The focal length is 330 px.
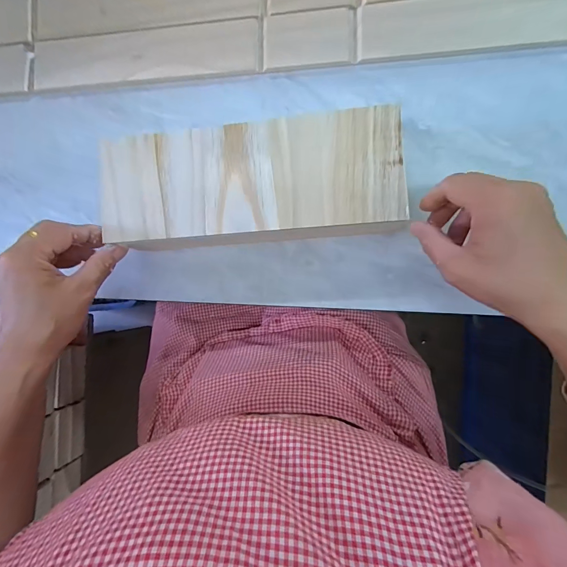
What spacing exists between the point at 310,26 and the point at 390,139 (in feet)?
0.59

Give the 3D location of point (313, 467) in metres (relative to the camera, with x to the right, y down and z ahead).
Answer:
(0.016, 0.099, 0.178)

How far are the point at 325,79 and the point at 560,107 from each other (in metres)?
0.23

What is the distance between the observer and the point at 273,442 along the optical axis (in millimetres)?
197

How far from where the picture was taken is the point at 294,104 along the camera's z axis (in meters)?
0.36

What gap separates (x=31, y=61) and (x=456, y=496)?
58.6 centimetres

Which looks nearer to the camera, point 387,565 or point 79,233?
point 387,565

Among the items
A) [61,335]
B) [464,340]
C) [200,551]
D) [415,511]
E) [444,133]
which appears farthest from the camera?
[464,340]

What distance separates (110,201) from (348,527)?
318mm

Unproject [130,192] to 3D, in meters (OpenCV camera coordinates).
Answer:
(-0.146, -0.087, 0.315)

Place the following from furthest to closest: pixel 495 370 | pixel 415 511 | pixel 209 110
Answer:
1. pixel 495 370
2. pixel 209 110
3. pixel 415 511

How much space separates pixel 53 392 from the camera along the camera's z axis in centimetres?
57.9

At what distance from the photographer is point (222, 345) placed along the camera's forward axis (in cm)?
43.0

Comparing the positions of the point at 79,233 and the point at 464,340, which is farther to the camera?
the point at 464,340

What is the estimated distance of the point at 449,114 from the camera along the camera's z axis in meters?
0.33

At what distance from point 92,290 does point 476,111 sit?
403 millimetres

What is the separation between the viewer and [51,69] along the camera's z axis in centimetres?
39.5

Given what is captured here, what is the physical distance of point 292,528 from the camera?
147 mm

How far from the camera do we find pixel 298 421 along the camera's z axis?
0.697 ft

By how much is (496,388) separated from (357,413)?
0.68 meters

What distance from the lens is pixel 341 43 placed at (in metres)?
0.35

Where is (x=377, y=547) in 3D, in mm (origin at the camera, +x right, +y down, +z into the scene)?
(41, 114, 144)
